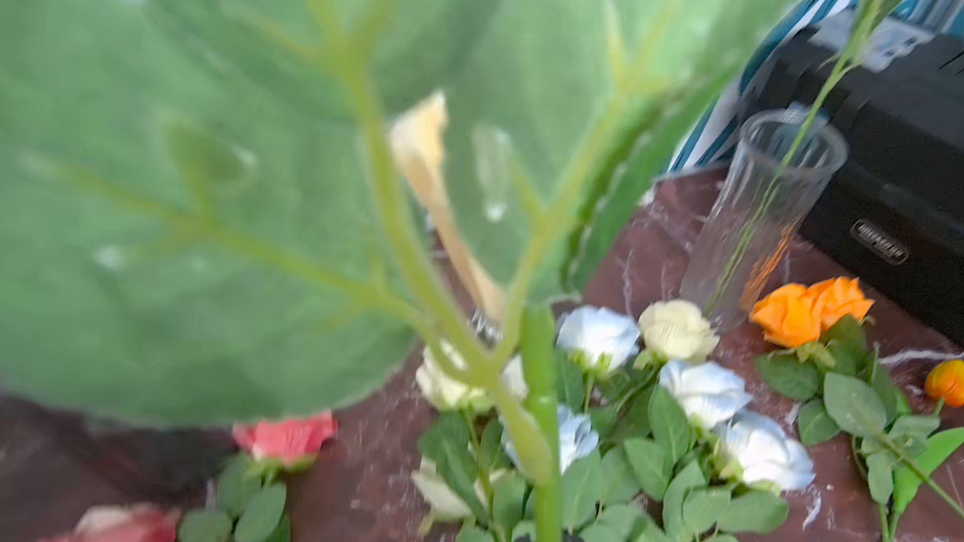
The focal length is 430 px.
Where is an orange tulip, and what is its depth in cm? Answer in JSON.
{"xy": [785, 317], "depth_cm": 42.5}
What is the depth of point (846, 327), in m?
0.429
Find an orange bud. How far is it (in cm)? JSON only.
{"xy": [950, 380], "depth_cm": 41.5}
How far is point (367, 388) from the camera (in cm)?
7.0
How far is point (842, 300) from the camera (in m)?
0.447
